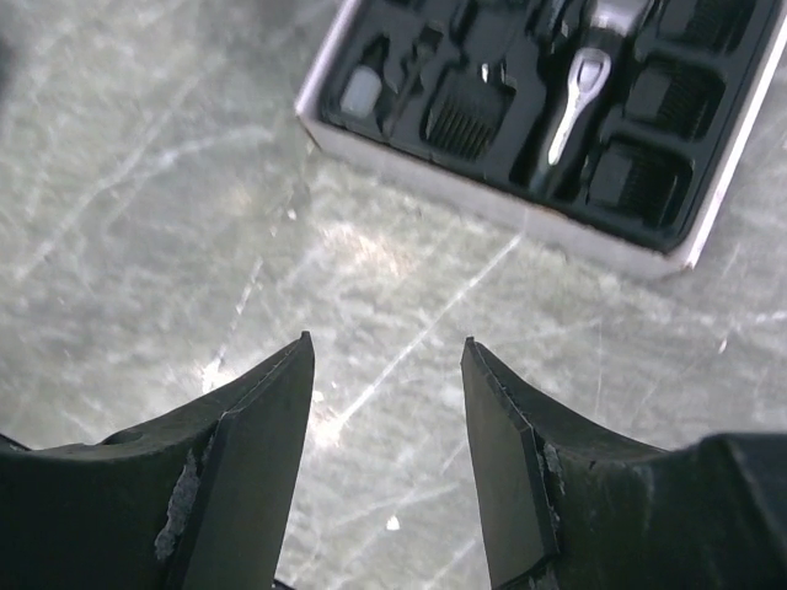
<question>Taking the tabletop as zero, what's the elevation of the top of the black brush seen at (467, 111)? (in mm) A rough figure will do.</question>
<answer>52mm</answer>
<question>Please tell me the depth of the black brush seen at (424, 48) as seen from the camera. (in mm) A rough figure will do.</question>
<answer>330mm</answer>
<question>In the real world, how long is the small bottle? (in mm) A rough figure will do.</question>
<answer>60mm</answer>
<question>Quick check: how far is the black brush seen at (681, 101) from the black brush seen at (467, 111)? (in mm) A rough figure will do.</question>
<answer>136mm</answer>
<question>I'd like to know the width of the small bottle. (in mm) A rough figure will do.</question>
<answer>22mm</answer>
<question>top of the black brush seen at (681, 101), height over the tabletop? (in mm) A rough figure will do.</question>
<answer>53mm</answer>
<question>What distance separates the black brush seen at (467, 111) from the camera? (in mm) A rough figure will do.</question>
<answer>324mm</answer>
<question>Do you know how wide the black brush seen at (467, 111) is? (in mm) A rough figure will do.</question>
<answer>48mm</answer>
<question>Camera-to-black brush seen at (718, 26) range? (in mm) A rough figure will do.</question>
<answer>308mm</answer>
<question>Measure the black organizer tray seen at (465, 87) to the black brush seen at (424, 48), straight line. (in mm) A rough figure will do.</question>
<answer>40mm</answer>
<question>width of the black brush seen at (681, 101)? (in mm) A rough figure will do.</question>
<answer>51mm</answer>
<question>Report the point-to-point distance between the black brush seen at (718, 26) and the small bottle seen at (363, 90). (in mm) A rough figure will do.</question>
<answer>234mm</answer>
